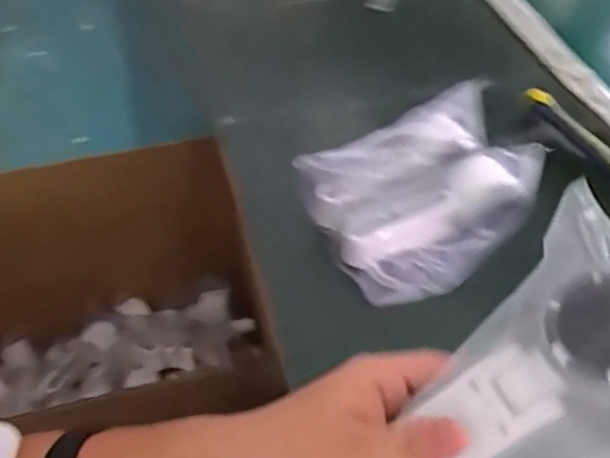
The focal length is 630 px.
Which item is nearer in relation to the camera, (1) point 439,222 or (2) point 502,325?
(2) point 502,325

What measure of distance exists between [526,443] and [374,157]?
1.053 feet

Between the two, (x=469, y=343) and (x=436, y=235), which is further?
(x=436, y=235)

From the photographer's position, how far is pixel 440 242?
566mm

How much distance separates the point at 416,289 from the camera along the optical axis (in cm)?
53.2

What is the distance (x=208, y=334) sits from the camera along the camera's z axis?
1.043m

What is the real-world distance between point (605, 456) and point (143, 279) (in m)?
0.832

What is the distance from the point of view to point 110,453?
37.7 centimetres

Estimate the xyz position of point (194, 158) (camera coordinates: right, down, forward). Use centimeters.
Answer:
(-15.6, -10.0, 89.6)

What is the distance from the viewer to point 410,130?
584mm

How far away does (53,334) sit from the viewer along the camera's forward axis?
1064 mm

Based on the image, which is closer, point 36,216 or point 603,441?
point 603,441

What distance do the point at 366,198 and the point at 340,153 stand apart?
4.6 cm

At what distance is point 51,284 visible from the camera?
0.961 metres

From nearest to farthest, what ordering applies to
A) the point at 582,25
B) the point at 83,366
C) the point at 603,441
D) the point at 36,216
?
the point at 603,441 → the point at 36,216 → the point at 83,366 → the point at 582,25

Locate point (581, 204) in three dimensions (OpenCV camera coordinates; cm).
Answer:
(13.0, -1.2, 29.8)

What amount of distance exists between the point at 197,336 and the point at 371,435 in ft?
2.512

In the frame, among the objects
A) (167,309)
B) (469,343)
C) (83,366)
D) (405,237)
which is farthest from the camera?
(167,309)

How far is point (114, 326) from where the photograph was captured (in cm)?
103.7

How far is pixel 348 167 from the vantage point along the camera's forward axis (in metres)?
0.557

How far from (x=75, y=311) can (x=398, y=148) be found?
26.87 inches

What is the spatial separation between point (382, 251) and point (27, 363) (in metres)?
0.760

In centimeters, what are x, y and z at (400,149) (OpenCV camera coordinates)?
(8.7, -7.3, 58.0)
